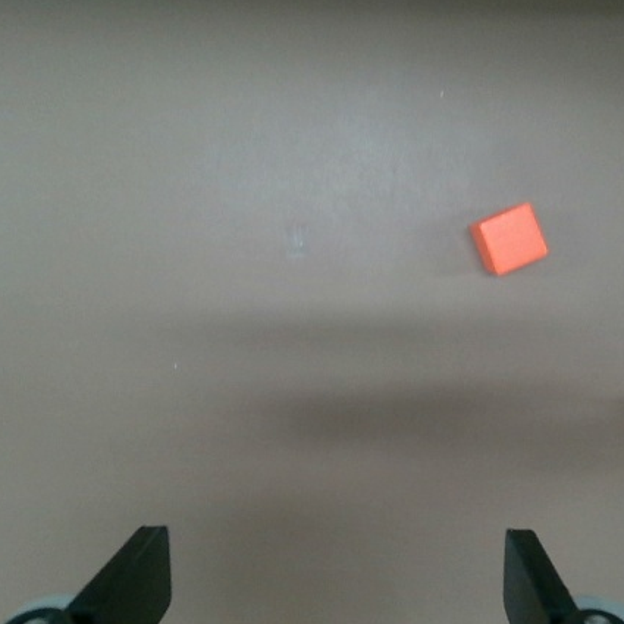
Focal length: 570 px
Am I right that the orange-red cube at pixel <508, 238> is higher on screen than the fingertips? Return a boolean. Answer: true
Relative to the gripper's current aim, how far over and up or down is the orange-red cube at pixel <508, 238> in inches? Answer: right 5.1, then up 4.3
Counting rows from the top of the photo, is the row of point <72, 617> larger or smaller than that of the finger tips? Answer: larger
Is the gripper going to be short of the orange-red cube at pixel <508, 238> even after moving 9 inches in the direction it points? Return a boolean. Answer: true
